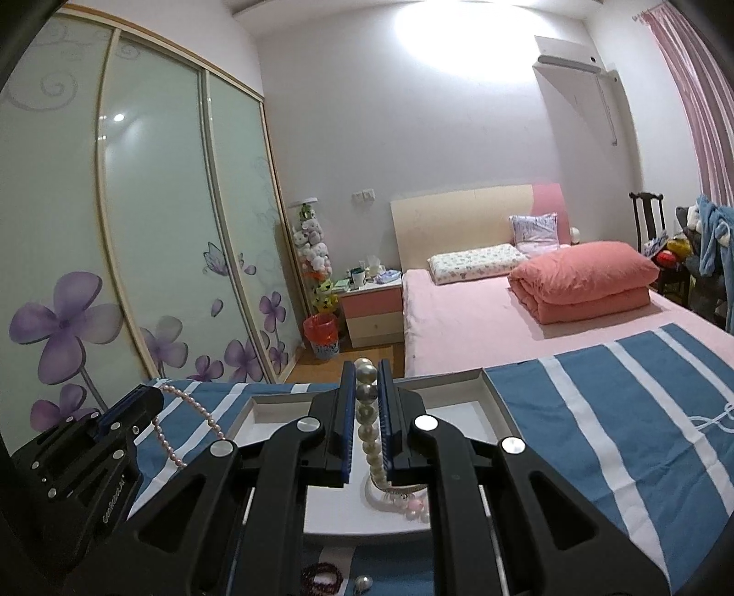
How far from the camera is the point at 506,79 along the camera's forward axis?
1.654 m

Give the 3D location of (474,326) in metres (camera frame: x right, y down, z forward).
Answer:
(0.465, 0.125, 1.167)

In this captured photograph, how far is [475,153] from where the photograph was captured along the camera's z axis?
6.309 feet

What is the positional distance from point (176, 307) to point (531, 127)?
9.062 feet

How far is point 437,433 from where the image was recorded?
2.75 inches

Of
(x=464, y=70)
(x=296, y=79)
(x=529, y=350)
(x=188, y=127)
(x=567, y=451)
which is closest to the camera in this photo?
(x=567, y=451)

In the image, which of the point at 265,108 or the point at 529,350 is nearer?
the point at 529,350

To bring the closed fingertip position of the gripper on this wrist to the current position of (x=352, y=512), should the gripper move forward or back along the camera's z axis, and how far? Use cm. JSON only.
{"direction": "forward", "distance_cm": 7.6}

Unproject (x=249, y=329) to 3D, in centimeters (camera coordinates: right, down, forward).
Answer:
(-72.0, 19.5, 162.1)

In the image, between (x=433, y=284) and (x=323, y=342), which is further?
(x=323, y=342)

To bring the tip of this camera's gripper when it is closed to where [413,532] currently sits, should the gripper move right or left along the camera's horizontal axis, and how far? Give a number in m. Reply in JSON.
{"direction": "right", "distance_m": 0.032}

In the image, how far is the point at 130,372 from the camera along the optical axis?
720 millimetres

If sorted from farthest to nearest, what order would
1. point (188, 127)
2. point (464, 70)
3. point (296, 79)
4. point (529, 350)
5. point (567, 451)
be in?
point (296, 79), point (464, 70), point (188, 127), point (529, 350), point (567, 451)

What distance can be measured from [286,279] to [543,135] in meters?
2.497

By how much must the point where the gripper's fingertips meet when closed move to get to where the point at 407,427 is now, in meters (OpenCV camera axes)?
(0.011, 0.002, -0.052)

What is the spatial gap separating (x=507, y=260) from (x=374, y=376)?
1.803 meters

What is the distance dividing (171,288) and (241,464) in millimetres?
1290

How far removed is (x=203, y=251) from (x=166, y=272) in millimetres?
307

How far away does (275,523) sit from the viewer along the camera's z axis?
41 millimetres

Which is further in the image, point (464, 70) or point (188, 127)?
point (464, 70)

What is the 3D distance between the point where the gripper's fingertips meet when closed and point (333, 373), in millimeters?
1828

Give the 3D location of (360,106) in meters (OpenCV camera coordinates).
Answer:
(-0.053, -1.556, 1.928)

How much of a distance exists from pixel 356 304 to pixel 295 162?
1297 mm

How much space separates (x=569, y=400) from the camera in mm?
266

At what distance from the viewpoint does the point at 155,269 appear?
37.51 inches

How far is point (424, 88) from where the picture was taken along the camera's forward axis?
181.0 cm

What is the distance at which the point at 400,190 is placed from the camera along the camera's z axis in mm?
2100
